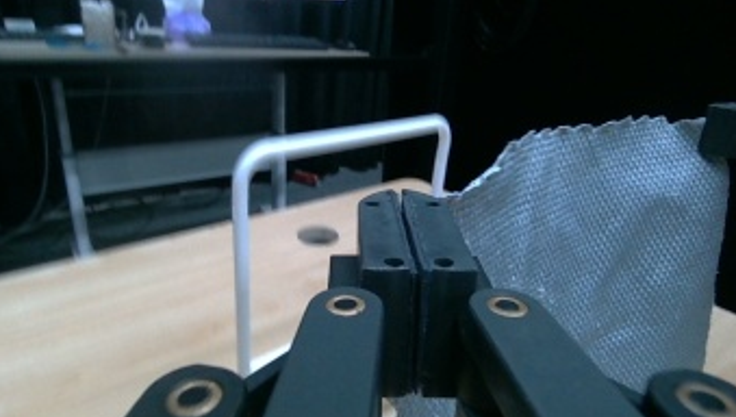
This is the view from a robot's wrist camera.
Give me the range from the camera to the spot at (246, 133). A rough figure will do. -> about 2.2 metres
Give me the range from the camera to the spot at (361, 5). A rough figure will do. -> about 2.4 metres
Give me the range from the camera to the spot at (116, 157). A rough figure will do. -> about 1.5 metres
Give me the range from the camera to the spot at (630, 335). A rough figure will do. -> about 0.2 metres
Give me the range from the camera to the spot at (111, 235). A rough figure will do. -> about 1.7 metres
